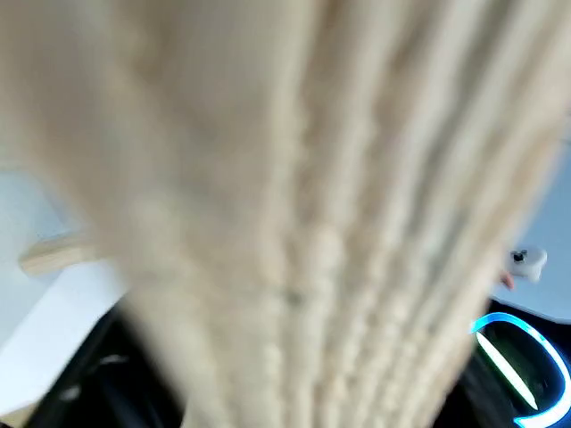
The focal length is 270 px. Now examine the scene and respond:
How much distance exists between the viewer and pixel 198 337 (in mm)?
69

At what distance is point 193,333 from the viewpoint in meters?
0.07
